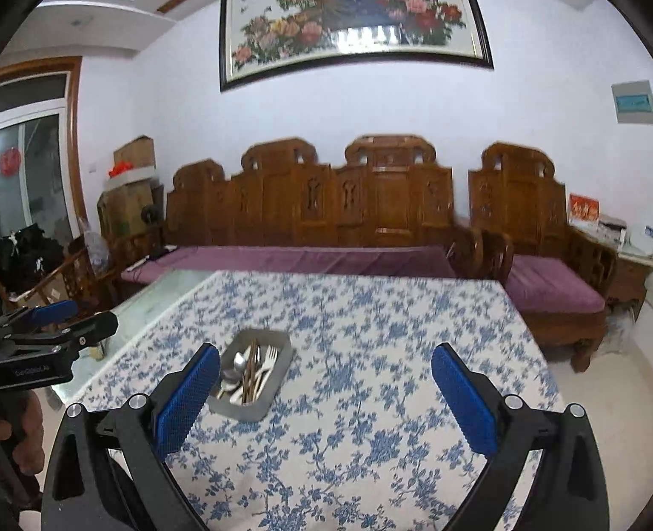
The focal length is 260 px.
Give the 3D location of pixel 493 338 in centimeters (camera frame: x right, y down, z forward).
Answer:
(39.9, 17.0, 51.5)

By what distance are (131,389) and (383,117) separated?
64.59 inches

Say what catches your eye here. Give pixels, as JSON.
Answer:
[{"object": "wooden armchair", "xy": [552, 284]}]

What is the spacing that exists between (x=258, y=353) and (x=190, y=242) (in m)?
1.62

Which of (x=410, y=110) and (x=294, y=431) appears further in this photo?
(x=410, y=110)

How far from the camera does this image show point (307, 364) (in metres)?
0.52

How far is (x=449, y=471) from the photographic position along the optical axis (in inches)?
10.25

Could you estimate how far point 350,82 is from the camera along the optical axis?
1.28 m

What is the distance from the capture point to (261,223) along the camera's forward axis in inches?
64.64

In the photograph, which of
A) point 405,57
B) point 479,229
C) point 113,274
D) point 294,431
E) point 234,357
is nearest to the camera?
point 294,431

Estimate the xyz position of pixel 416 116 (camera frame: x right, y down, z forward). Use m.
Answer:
(0.512, -0.858, 1.263)

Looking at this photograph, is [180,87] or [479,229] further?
[180,87]

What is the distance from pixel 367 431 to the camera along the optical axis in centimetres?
35.6

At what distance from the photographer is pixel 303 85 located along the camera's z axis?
1356 mm

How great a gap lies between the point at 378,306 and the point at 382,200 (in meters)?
0.88

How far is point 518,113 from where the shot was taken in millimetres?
1046

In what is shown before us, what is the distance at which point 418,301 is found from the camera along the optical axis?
27.68 inches

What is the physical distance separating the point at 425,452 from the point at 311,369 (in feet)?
0.92
